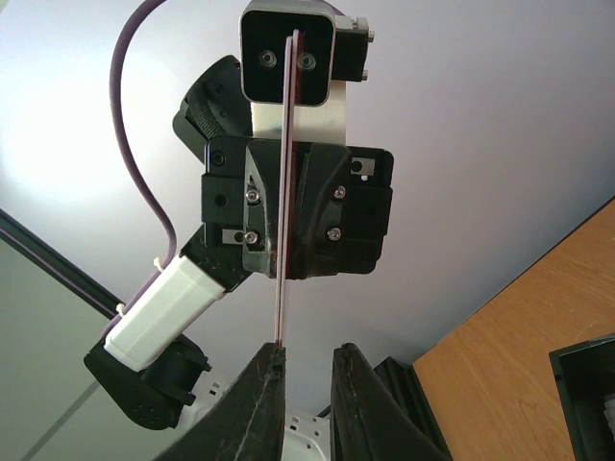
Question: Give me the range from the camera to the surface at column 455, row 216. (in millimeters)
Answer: That's 695 millimeters.

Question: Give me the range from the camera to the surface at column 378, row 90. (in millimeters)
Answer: That's 634 millimeters.

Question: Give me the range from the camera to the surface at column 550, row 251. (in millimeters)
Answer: That's 640 millimeters.

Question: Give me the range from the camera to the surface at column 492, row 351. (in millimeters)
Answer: That's 570 millimeters.

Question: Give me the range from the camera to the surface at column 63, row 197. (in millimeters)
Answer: That's 674 millimeters.

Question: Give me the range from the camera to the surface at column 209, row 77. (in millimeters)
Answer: That's 259 millimeters.

